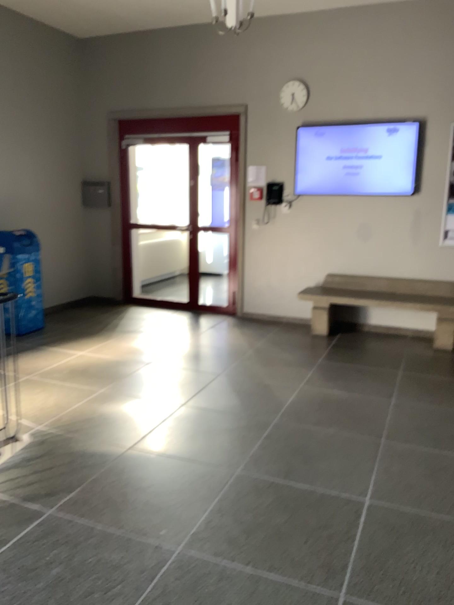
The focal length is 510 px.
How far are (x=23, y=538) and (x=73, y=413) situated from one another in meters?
1.28

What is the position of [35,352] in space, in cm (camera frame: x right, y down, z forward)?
(-176, 47, 466)

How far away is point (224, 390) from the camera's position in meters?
3.93

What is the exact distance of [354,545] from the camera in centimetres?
220

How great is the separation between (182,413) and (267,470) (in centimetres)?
90

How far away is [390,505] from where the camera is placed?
98.0 inches

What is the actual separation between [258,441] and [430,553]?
46.5 inches

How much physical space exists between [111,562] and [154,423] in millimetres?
1292

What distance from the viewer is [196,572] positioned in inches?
80.2

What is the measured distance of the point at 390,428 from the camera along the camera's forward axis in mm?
3334

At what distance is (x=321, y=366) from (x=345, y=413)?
0.99 m

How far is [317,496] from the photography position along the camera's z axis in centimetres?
256

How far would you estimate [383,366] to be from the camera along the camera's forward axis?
4.55m

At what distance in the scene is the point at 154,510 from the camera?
2436 mm

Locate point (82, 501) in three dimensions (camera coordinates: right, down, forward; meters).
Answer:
(-0.71, 0.98, 2.50)

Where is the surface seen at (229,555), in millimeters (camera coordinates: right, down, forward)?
(6, 1064, 2131)

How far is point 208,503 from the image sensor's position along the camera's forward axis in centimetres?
249
